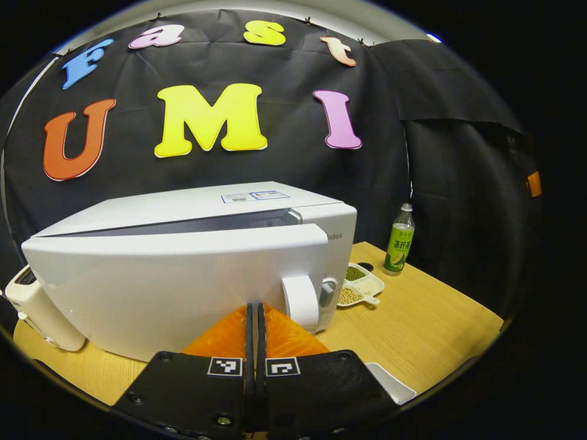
From the look of it, the point at (124, 188) is 395 millimetres from the camera.
In this image, the depth of the point at (292, 231) is roughly 142 millimetres.
From the lens, the point at (176, 268) is about 106 millimetres away.
Seen from the camera, the point at (144, 345) lies at a depth of 112 millimetres.
The point at (347, 210) is at a depth of 192 millimetres.
